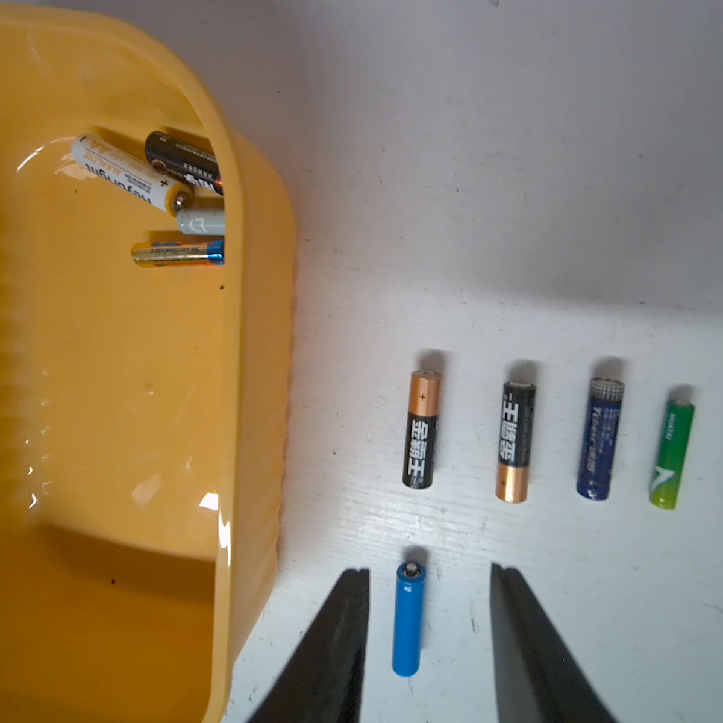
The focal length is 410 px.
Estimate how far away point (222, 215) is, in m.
0.171
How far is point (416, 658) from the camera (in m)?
0.194
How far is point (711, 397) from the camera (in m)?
0.170
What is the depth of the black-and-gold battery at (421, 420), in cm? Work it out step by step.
Actual size ~ 4.9 cm
Edge pixels: (416, 488), (426, 370)
Size in the image = sqrt((426 - 416)**2 + (488 - 370)**2) = 118 px
Distance = focal length * actual size / size in the image = 410 * 4.9 / 118 = 17.0 cm
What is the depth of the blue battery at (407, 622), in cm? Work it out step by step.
Actual size ~ 5.3 cm
Edge pixels: (405, 676), (411, 562)
Size in the image = sqrt((411 - 405)**2 + (676 - 562)**2) = 114 px
Distance = focal length * actual size / size in the image = 410 * 5.3 / 114 = 19.1 cm
